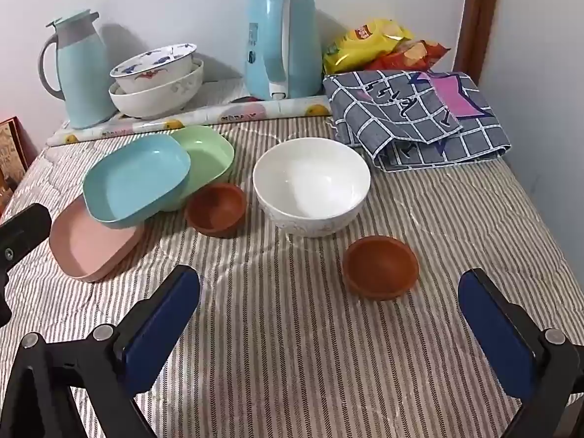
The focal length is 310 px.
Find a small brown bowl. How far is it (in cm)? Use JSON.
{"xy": [379, 267], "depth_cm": 29.2}
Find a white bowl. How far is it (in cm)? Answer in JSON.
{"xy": [311, 182], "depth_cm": 36.0}
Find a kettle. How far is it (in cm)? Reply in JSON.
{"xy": [286, 75], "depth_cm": 48.0}
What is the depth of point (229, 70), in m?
0.615
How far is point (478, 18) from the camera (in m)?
0.561
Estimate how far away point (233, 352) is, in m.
0.230
